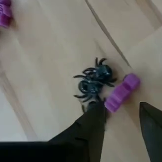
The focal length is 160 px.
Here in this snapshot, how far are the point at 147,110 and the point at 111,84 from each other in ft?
0.17

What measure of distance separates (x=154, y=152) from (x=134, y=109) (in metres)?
0.05

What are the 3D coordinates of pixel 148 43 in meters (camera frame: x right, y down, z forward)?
(0.055, -0.030, 0.122)

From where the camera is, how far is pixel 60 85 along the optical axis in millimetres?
160

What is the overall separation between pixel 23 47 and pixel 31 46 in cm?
1.1

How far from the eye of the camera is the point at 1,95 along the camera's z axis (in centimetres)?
19.6

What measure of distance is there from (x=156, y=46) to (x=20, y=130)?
0.16 m

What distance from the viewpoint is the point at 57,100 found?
0.16m

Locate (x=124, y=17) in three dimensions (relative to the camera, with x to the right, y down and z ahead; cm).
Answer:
(3.7, -5.4, 13.2)

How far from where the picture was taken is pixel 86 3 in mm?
149

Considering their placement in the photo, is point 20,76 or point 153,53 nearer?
point 153,53

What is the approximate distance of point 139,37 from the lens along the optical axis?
0.414ft

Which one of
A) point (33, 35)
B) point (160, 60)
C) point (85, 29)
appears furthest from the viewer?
point (33, 35)

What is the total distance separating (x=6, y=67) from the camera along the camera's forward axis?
193 mm

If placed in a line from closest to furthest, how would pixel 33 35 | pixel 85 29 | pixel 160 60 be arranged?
1. pixel 160 60
2. pixel 85 29
3. pixel 33 35

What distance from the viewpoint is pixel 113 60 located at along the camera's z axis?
0.14m

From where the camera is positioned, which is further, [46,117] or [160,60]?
[46,117]

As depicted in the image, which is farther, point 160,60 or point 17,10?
point 17,10

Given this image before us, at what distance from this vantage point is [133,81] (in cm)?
12.0

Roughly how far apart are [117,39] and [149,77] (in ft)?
0.14

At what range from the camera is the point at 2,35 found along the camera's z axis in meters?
0.20

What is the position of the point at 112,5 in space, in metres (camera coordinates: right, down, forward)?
(0.027, -0.066, 0.138)
